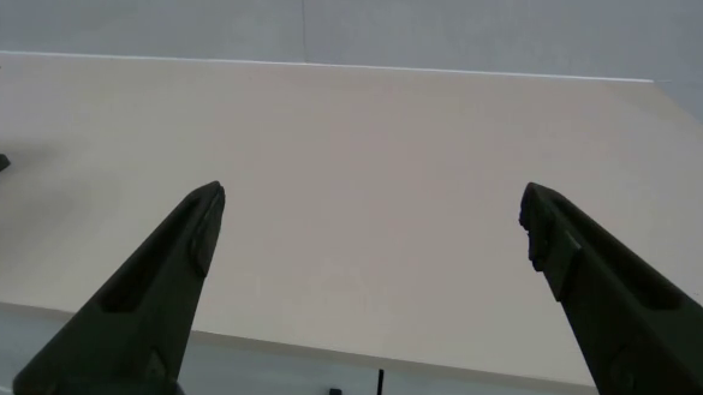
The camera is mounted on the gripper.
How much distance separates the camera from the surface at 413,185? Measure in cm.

It's 39.3cm away.

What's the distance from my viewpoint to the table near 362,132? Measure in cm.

About 46.2cm.

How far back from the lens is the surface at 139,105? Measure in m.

It's 0.526m away.

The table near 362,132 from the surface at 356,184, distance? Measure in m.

Around 0.091m.

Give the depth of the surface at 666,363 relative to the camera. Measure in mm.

Estimated at 65mm.

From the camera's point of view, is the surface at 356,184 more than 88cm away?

No

